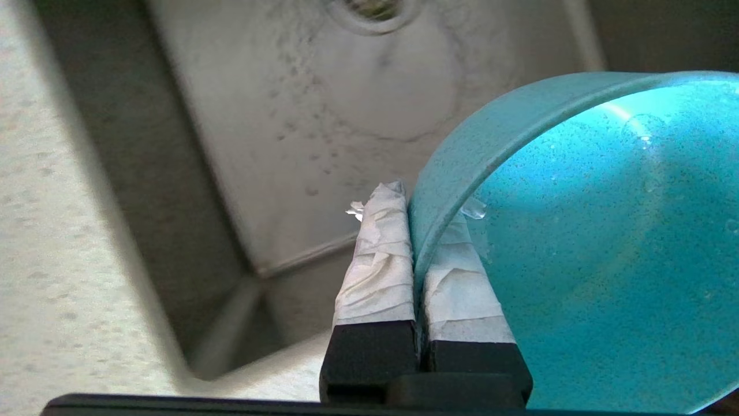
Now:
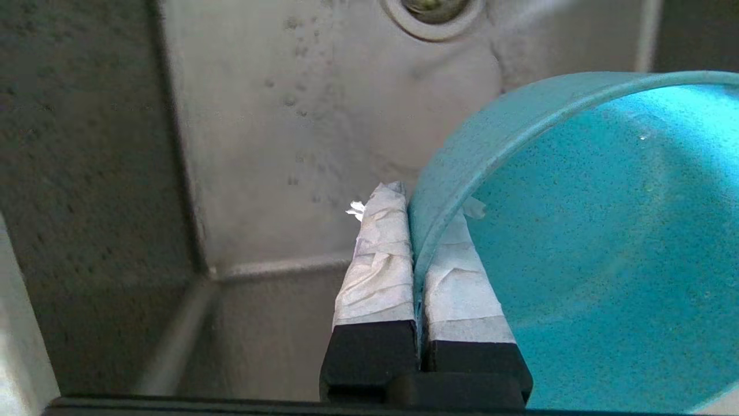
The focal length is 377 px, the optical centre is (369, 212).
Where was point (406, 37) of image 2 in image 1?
[367, 38]
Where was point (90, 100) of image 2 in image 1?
[135, 113]
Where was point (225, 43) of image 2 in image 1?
[227, 82]
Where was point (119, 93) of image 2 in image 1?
[155, 117]
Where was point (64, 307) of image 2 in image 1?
[141, 239]
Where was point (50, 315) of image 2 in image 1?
[132, 238]
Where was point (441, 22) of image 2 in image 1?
[391, 16]
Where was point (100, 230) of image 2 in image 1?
[158, 201]
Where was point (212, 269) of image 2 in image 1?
[261, 270]
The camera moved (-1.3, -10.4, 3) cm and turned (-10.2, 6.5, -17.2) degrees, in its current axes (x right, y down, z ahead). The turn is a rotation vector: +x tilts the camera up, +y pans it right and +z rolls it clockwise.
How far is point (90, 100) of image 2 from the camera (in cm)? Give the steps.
In image 1: (135, 113)
Lens distortion: small
Corrected for the turn = (135, 113) rotated by (10.2, -6.5, 17.2) degrees = (106, -60)
Disparity in y = -60 - 100 = -160 px
Pixels from centre = -60 - 212 = -272 px
Depth = (focal length × move down - pixels from centre × move ahead) / disparity = (377 × (-10.4) - (-272) × 3) / (-160) = (-3920.8 - (-816)) / (-160) = -3104.8 / (-160) = 19.4 cm
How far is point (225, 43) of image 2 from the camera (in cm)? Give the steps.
In image 1: (227, 82)
Lens distortion: small
Corrected for the turn = (227, 82) rotated by (10.2, -6.5, 17.2) degrees = (223, -57)
Disparity in y = -57 - 43 = -100 px
Pixels from centre = -57 - 212 = -269 px
Depth = (focal length × move down - pixels from centre × move ahead) / disparity = (377 × (-10.4) - (-269) × 3) / (-100) = (-3920.8 - (-807)) / (-100) = -3113.8 / (-100) = 31.1 cm
